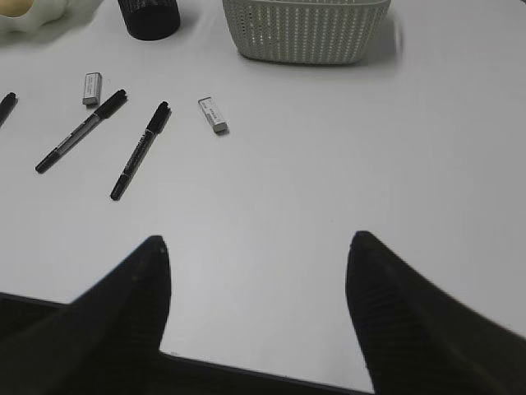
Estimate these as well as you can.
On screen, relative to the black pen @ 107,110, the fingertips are lower.
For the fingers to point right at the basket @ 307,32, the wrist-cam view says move up.
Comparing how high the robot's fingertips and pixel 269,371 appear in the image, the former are higher.
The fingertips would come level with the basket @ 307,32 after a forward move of 16 inches.
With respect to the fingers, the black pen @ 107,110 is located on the left.
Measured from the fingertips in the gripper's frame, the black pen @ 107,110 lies 7 inches left, 2 inches down and 15 inches forward.
